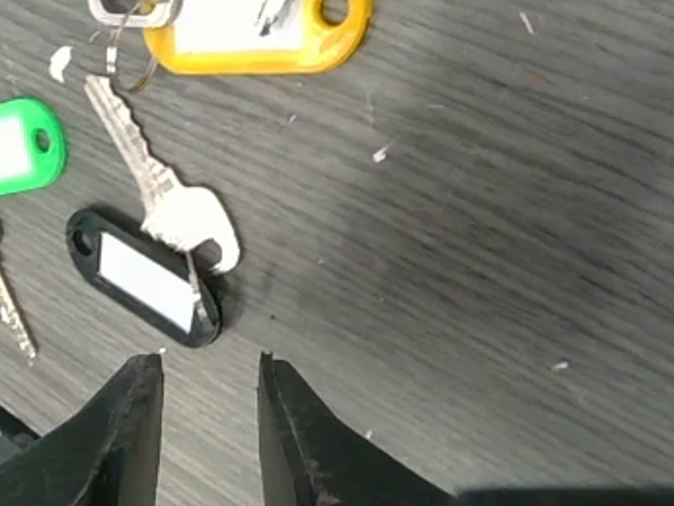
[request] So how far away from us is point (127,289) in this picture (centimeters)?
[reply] 17.7
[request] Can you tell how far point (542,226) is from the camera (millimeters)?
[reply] 134
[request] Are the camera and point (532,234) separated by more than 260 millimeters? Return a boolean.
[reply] False
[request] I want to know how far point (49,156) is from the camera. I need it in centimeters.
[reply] 17.5
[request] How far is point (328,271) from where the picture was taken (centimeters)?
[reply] 15.5
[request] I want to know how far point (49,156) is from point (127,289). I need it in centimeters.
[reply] 3.7
